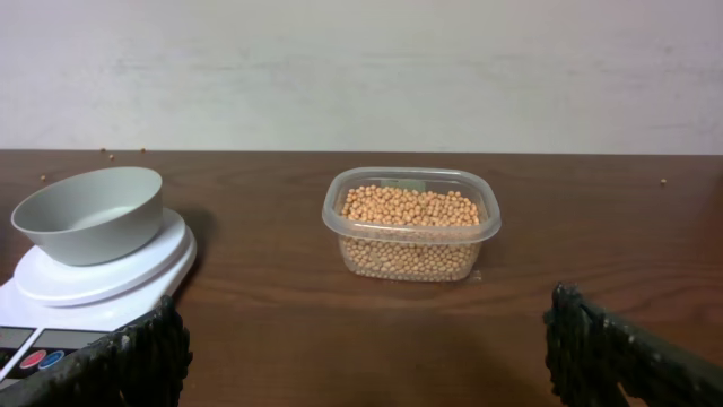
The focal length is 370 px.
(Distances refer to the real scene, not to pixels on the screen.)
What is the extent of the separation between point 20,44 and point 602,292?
85.9cm

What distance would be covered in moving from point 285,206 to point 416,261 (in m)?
0.22

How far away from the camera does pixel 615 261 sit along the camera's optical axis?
37.1 centimetres

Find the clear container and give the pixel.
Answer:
(412, 244)

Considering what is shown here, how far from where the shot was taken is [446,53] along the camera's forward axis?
0.54 metres

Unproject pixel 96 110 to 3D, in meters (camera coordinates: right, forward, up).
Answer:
(-0.447, 0.621, 0.156)

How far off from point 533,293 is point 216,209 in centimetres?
38.0

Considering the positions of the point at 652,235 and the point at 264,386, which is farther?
the point at 652,235

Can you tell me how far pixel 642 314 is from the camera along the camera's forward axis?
31.1 centimetres

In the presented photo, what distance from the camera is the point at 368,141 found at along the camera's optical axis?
0.62 m

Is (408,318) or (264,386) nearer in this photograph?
(264,386)

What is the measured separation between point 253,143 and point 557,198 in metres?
0.48

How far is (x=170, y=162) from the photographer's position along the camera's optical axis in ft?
2.00

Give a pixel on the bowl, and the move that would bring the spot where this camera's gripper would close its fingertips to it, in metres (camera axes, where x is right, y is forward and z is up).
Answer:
[87,213], offset (-0.283, 0.286, 0.023)

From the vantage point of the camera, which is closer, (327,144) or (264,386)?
(264,386)

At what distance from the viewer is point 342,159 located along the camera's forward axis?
60.1 cm

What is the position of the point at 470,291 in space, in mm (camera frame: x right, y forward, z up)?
(105, 341, -84)

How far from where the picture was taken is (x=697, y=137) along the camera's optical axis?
574 millimetres

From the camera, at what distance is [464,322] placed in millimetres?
310
